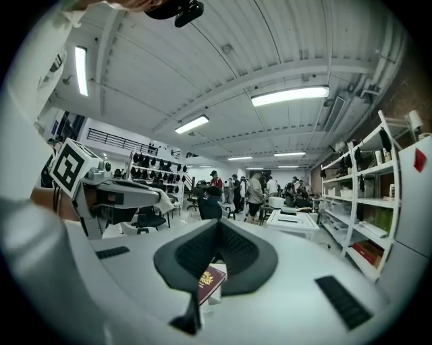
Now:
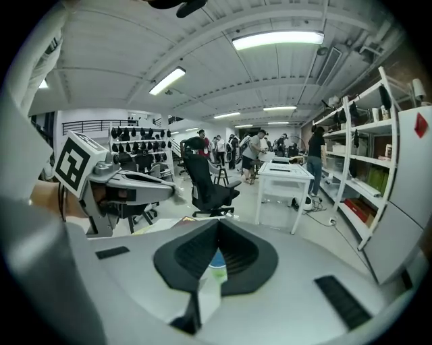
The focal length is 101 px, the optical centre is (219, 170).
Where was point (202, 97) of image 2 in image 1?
[219, 140]
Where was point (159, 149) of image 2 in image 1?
[173, 181]
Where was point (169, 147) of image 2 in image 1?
[183, 181]
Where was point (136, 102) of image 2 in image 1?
[161, 134]
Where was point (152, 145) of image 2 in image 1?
[167, 176]
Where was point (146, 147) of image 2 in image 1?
[162, 178]
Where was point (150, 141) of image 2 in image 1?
[167, 172]
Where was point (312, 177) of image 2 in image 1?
[318, 228]
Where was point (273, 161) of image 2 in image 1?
[281, 211]
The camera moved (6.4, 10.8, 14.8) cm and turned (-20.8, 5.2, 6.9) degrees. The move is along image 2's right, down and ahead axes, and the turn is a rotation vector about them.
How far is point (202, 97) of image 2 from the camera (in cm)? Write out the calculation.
In image 1: (219, 140)
Lens distortion: too large to triangulate
Depth ≈ 311.2 cm
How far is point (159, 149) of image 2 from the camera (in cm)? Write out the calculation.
In image 1: (173, 181)
Lens distortion: too large to triangulate
Depth ≈ 326.2 cm
